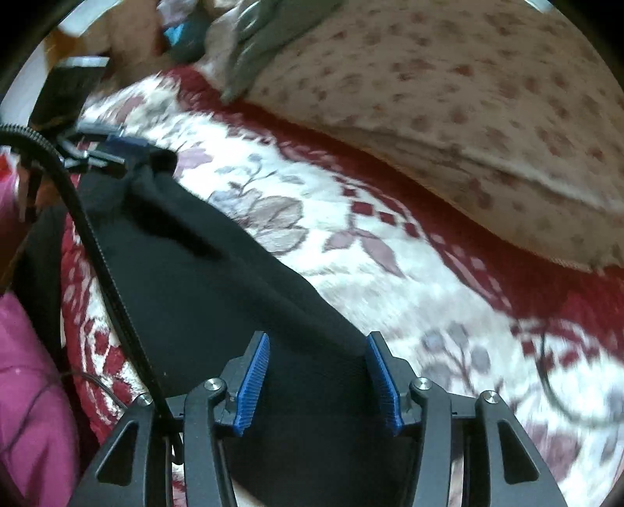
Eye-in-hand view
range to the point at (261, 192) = 240 mm
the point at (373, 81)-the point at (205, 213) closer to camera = the point at (205, 213)
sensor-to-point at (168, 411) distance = 61 mm
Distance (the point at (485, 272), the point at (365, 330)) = 179 mm
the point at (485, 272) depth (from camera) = 229 mm
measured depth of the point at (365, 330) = 168 mm
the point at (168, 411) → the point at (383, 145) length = 397 mm
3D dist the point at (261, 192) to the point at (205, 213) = 69 mm
